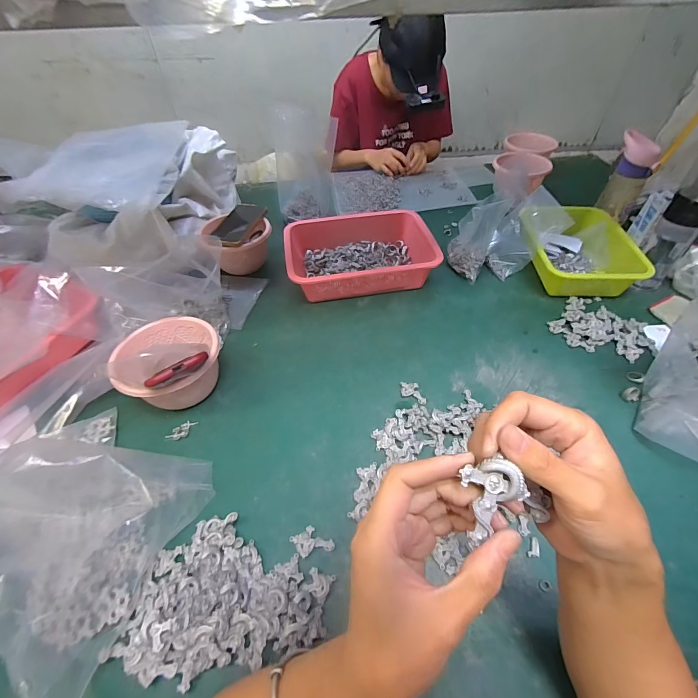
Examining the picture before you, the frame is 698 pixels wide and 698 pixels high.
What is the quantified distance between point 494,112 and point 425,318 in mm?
1943

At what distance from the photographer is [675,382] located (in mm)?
509

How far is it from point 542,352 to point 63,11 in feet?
2.251

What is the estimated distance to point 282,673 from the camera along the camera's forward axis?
0.744 feet

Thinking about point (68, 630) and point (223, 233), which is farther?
point (223, 233)

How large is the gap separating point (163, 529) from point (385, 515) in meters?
0.376

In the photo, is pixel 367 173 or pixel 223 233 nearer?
pixel 223 233

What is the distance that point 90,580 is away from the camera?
0.371m

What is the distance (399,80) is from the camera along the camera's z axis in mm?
940

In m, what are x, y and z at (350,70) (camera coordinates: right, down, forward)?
(0.006, -0.833, 1.051)

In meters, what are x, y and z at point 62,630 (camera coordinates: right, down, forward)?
(-0.292, 0.287, 0.353)

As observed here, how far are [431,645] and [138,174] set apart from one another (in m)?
0.869

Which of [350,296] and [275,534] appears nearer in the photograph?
[275,534]

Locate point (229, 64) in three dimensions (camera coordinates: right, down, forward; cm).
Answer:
(-54.5, -129.8, 161.6)

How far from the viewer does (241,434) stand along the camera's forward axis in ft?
1.696

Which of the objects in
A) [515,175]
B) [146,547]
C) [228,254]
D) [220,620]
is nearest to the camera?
[220,620]

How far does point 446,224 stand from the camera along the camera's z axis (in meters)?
0.891

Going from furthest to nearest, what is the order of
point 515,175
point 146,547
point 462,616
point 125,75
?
point 125,75
point 515,175
point 146,547
point 462,616

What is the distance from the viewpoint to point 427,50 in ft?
2.838

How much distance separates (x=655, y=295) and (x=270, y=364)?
0.751 meters

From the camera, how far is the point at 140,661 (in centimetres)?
34.1

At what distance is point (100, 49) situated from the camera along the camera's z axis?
1610 millimetres

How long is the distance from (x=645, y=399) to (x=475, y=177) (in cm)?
82.8
